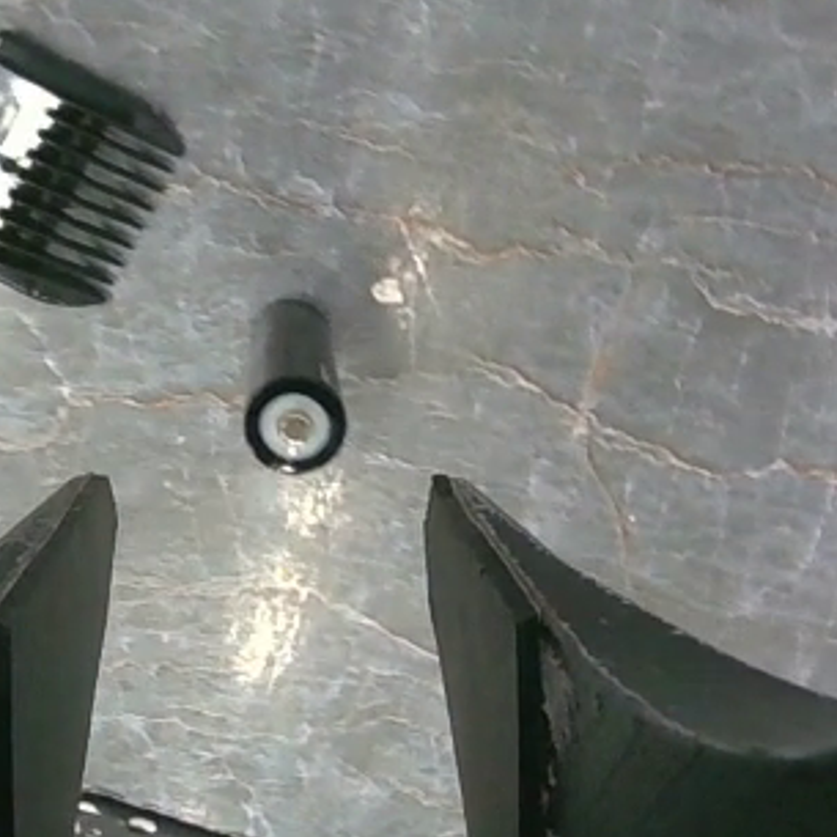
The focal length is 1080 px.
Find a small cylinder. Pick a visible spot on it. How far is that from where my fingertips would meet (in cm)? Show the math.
Where the fingertips would meet: pixel (269, 501), depth ≈ 14.9 cm
Small cylinder: pixel (297, 423), depth ≈ 18.6 cm
Ahead = object depth - fingertip depth = 18.6 - 14.9 = 3.7 cm
Right of the fingertips ≈ 0.4 cm
Down from the fingertips ≈ -0.8 cm
Distance = sqrt(ahead^2 + right^2 + down^2) = sqrt(3.7^2 + 0.4^2 + (-0.8)^2) = 3.8 cm
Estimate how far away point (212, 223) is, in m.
0.244
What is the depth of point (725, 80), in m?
0.237
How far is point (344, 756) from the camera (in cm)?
27.7
